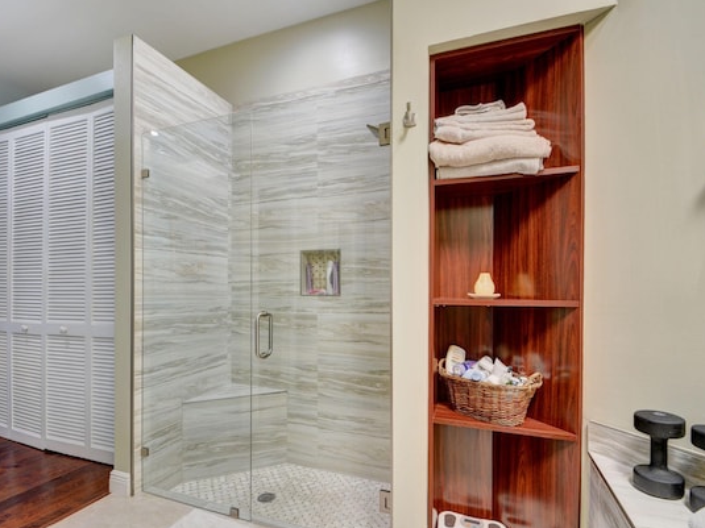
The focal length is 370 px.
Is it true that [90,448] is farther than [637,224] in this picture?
Yes

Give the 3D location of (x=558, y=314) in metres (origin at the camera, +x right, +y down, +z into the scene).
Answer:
(0.76, 0.19, 1.39)

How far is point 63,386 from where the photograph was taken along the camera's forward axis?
241 centimetres

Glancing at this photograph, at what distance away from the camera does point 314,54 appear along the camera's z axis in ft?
8.12

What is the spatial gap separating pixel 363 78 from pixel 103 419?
2.73 m

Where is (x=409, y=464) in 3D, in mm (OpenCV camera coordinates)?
(216, 770, 1408)

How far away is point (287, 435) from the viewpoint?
226 cm

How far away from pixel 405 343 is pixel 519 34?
1.19m

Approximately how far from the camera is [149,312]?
2.08 metres

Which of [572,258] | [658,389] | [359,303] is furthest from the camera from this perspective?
[359,303]

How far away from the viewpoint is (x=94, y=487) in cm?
205

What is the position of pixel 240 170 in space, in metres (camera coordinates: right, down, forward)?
(-0.72, -0.60, 2.36)

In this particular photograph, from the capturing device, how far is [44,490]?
2.01 meters

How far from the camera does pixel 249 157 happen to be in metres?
2.32

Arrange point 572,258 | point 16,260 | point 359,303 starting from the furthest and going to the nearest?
1. point 16,260
2. point 359,303
3. point 572,258

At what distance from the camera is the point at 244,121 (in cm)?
231

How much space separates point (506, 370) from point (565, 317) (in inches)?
11.5

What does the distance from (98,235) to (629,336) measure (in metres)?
2.80

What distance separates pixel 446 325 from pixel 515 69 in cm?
112

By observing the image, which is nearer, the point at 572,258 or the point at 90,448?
the point at 572,258

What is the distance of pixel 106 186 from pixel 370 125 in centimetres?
172

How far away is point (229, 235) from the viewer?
2.39m

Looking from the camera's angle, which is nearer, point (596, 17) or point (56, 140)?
point (596, 17)
